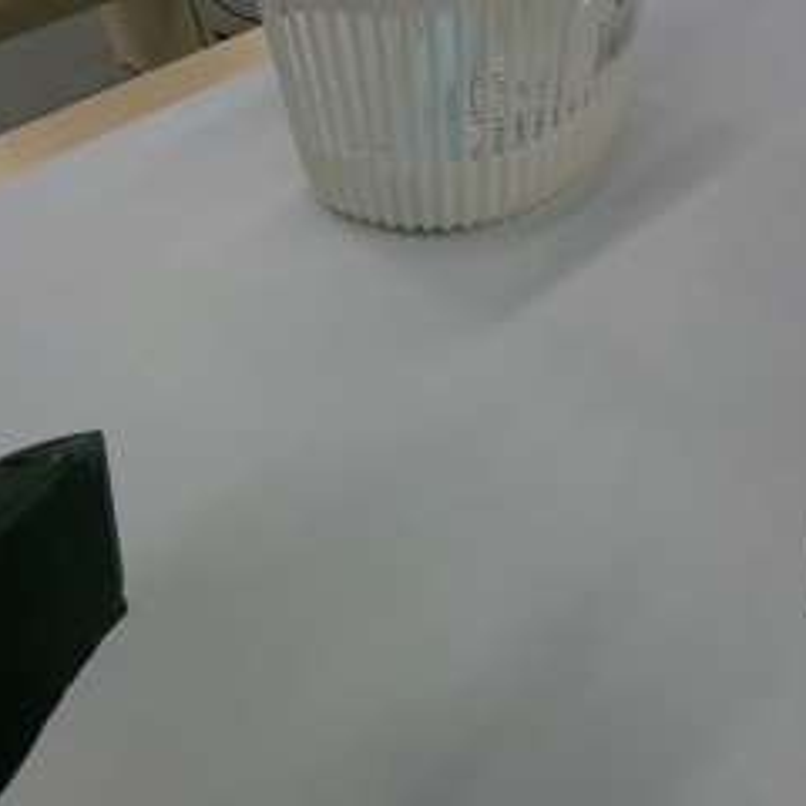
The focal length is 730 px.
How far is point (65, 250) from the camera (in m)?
0.300
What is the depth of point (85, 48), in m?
2.145
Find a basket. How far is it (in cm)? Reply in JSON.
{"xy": [455, 102], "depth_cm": 23.7}
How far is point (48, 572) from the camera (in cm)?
7.7
